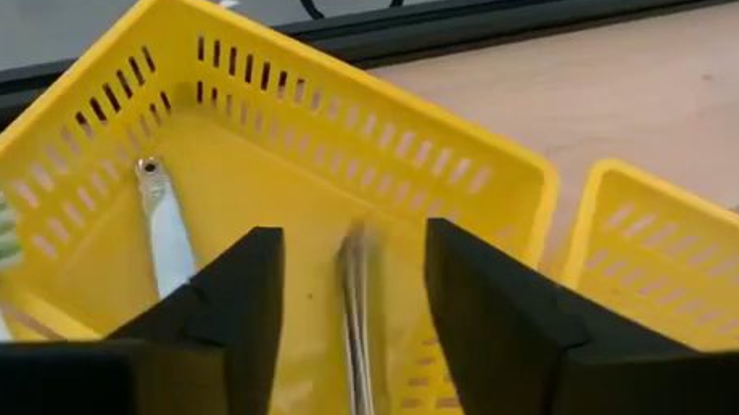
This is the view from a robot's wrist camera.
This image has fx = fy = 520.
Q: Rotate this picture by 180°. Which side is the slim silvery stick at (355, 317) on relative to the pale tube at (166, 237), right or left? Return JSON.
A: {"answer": "left"}
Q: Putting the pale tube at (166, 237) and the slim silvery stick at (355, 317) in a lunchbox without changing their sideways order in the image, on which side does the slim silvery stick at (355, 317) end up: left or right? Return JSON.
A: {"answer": "right"}
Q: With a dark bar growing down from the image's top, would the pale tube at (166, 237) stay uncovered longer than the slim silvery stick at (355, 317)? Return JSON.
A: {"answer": "no"}
